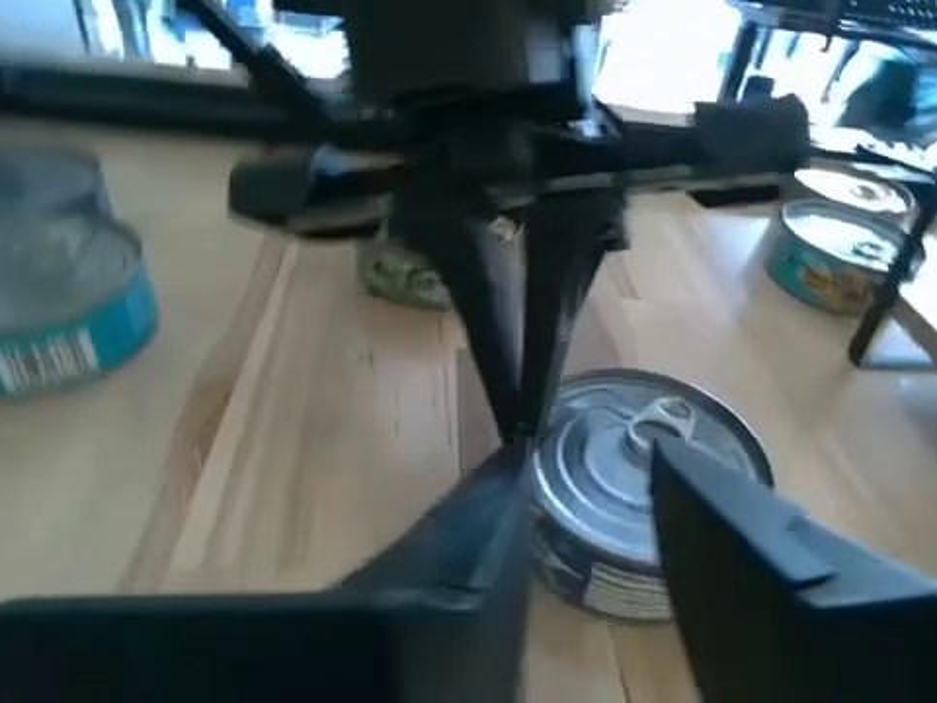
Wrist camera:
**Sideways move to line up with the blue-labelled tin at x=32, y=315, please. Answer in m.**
Left 0.190 m

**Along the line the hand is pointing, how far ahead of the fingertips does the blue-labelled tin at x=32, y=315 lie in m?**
0.115 m

